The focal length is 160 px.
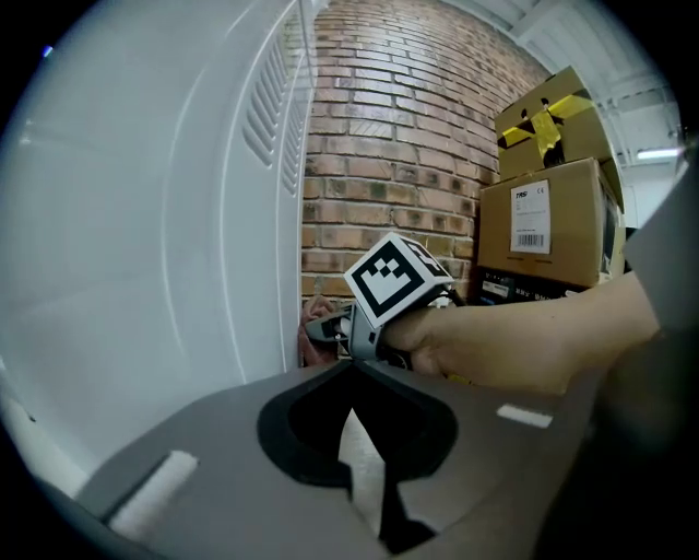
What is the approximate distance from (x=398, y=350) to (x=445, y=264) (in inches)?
14.58

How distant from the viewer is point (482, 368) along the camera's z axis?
10.3cm

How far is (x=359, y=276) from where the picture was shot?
159 mm

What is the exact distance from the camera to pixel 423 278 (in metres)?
0.125

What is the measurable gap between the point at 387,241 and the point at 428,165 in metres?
0.398

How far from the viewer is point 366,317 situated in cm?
14.6

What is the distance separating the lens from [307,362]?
214mm

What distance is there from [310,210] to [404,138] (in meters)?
0.325

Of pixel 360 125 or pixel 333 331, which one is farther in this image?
pixel 360 125

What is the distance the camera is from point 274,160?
0.121m

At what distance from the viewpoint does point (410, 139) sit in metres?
0.355

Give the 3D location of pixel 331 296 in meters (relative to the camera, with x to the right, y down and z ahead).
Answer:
(-0.042, 0.049, 0.428)

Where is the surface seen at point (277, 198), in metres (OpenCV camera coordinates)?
(-0.067, -0.077, 0.143)

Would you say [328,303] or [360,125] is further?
[360,125]

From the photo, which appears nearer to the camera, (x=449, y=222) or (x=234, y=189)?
(x=234, y=189)

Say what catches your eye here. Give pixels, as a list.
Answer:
- dispenser (131,218)
- cloth (312,316)

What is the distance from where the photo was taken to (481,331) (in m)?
0.106
